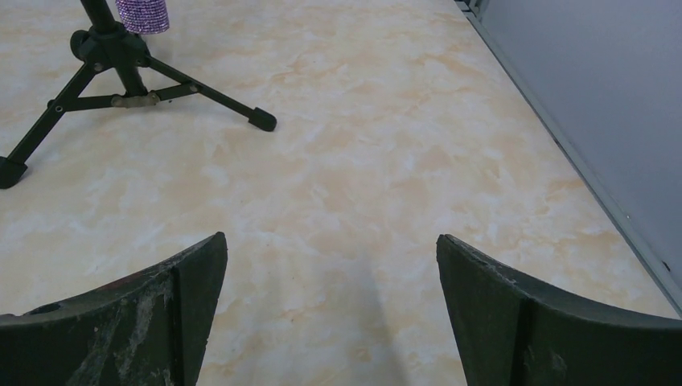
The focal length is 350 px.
[request] the small tripod or the glitter-purple microphone closer to fingers
[reply] The small tripod
